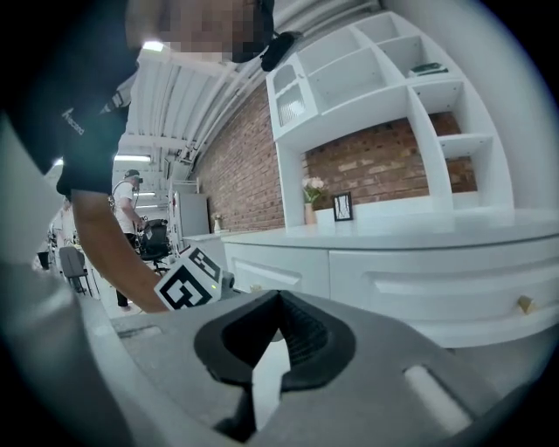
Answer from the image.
Input: Tell me how far into the scene the spot at x=392, y=248 sits, measured from the camera.
Output: 13.1 centimetres.
Input: which is nearer, the spot at x=216, y=154 or the spot at x=217, y=116
Output: The spot at x=217, y=116.
Input: How much distance separates the camera from the brick wall at x=231, y=169?
Output: 174.5 centimetres.
Input: Estimate how far the brick wall at x=231, y=169 lies from the spot at x=289, y=111 in the physical scene.
Output: 136.5 centimetres.
Input: How far is the spot at x=392, y=248 located from the spot at x=398, y=177?
Output: 71.4 centimetres.
Input: From where the camera stands, is the spot at x=267, y=228 or the spot at x=289, y=111 closer?
Output: The spot at x=289, y=111.
Input: What's the depth of the spot at x=256, y=251 in this frame?
Output: 31.9 centimetres.
Input: Looking at this photo, what's the depth of the spot at x=398, y=177?
Output: 56.1 centimetres.
